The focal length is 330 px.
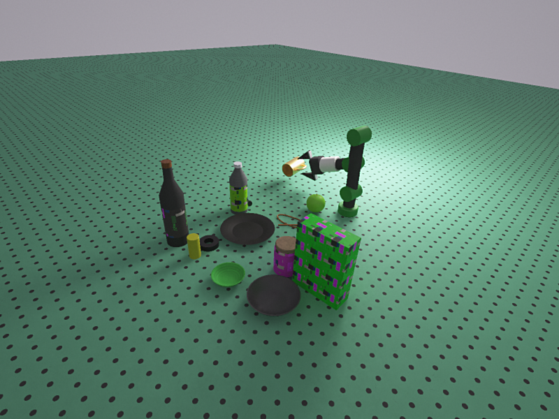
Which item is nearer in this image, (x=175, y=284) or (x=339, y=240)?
(x=339, y=240)

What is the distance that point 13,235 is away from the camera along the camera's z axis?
1123 mm

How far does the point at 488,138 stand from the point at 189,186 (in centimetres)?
199.1

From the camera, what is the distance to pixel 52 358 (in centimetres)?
75.4

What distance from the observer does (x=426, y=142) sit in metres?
2.079

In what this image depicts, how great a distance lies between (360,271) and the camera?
1.047 metres

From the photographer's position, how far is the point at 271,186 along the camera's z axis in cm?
150.4

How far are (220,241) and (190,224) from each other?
0.528 feet

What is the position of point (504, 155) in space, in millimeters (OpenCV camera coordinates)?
(1347, -325, 1953)

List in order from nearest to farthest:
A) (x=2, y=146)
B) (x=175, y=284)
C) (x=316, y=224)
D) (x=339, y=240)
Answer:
1. (x=339, y=240)
2. (x=316, y=224)
3. (x=175, y=284)
4. (x=2, y=146)

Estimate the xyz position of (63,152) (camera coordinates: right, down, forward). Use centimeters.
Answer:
(-113.7, -30.0, 171.7)

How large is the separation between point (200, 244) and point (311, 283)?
406mm

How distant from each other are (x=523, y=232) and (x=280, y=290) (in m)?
1.015

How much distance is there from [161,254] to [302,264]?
475 millimetres

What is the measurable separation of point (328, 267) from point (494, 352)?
461mm

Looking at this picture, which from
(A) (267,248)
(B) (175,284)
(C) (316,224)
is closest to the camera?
(C) (316,224)

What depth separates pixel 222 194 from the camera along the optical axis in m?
1.420

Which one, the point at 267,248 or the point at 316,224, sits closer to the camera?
the point at 316,224

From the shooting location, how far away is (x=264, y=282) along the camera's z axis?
3.166 ft

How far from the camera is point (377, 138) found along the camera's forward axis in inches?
82.92

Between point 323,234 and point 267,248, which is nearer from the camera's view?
point 323,234

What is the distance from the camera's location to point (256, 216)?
4.144 feet

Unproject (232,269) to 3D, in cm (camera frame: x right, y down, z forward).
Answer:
(-14.7, 18.7, 101.8)
